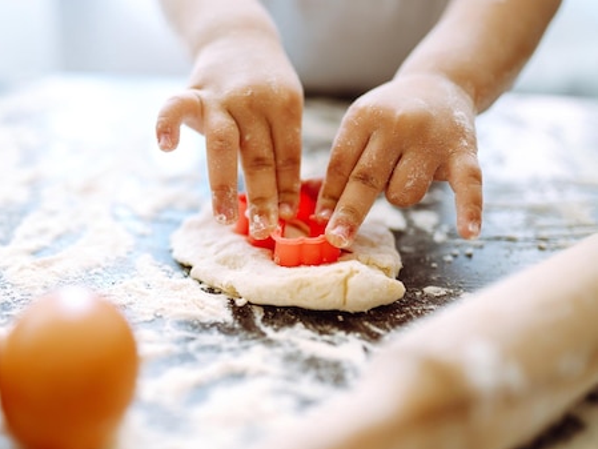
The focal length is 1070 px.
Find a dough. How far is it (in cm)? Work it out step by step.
Location: (296, 281)
Endpoints: (173, 255), (402, 284)
Size in the image = sqrt((402 - 173)**2 + (284 - 255)**2) = 231 px
True size ~ 12.8 cm
Depth = focal length * true size / size in the image = 1070 * 12.8 / 231 = 59.3 cm
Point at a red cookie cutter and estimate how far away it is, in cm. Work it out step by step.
Location: (293, 235)
Endpoints: (239, 216), (340, 252)
Size in the image = sqrt((340 - 239)**2 + (252 - 216)**2) = 107 px
True size ~ 6.1 cm
Depth = focal length * true size / size in the image = 1070 * 6.1 / 107 = 61.0 cm
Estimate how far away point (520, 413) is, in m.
0.473
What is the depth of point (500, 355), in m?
0.469
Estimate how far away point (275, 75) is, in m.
0.639
